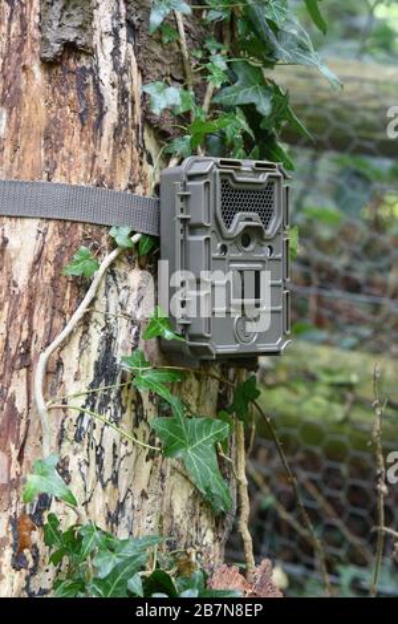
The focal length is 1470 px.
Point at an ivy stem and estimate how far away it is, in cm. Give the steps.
Position in the image: (63, 337)
Edge pixels: (44, 454), (137, 234)
Size in the image = √((137 - 44)² + (454 - 234)²) = 239 px
Physical size ≈ 16.2 cm
Distance = focal length × physical size / size in the image = 1470 × 16.2 / 239 = 99.6 cm
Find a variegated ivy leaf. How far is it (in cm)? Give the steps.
Position in the image: (197, 453)
Edge pixels: (174, 410), (228, 509)
Size in the image = √((228 - 174)² + (509 - 410)²) = 113 px
Physical size ≈ 7.8 cm
Distance = focal length × physical size / size in the image = 1470 × 7.8 / 113 = 101.5 cm
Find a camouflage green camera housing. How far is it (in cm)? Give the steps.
Position in the image: (231, 247)
Edge pixels: (223, 159), (228, 356)
Size in the image = √((228 - 223)² + (356 - 159)²) = 197 px
Physical size ≈ 13.6 cm
Distance = focal length × physical size / size in the image = 1470 × 13.6 / 197 = 101.5 cm
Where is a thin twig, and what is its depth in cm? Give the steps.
Position in the image: (380, 482)
Edge pixels: (374, 596), (377, 368)
Size in the image = √((377 - 374)² + (596 - 368)²) = 228 px
Physical size ≈ 19.3 cm
Distance = focal length × physical size / size in the image = 1470 × 19.3 / 228 = 124.4 cm
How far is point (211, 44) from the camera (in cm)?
108.4
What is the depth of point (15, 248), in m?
1.00
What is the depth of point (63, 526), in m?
0.98
